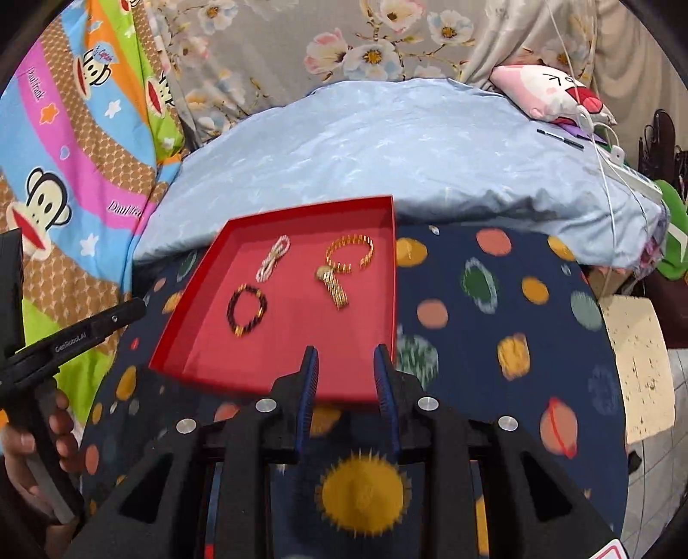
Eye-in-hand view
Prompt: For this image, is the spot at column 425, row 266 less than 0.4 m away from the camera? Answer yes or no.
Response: yes

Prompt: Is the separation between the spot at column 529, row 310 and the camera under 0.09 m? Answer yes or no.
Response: no

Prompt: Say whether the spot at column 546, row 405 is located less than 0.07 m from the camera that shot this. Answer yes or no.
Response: no

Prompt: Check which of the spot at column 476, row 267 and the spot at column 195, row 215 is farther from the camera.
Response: the spot at column 195, row 215

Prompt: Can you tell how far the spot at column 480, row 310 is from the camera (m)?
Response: 0.237 m

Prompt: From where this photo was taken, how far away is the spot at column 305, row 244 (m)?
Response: 0.356 m

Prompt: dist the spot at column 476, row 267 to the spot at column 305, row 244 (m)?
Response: 0.219 m

